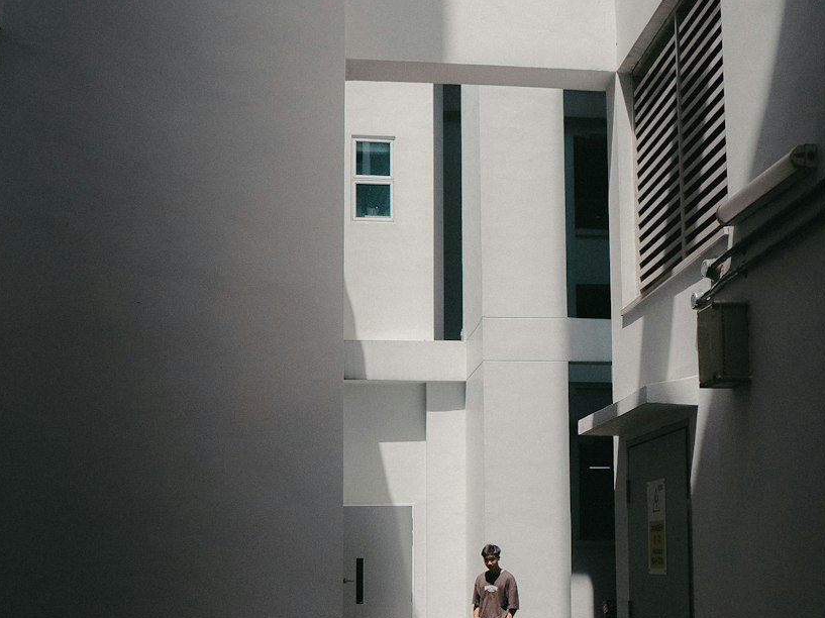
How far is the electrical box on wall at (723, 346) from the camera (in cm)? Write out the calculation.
Edge pixels: (721, 302), (723, 389)
Physical size ≈ 31.5 cm
Size in pixels = √((723 - 721)² + (389 - 302)²) = 87 px
Focal length ≈ 1120 px
Depth = focal length × physical size / size in pixels = 1120 × 31.5 / 87 = 405.5 cm
